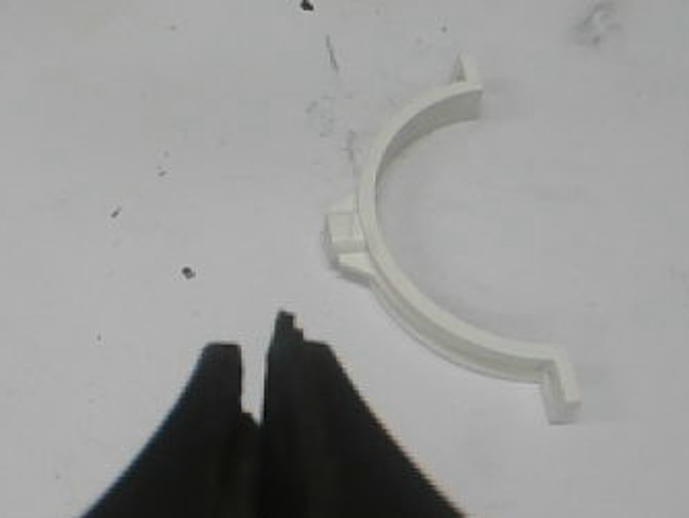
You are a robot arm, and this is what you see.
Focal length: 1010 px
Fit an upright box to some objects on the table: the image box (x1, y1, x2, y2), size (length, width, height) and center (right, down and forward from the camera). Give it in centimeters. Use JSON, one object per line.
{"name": "white curved plastic part", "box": [326, 56, 580, 423], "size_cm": [14.0, 7.1, 1.8], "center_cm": [3.1, -0.6, 37.7]}

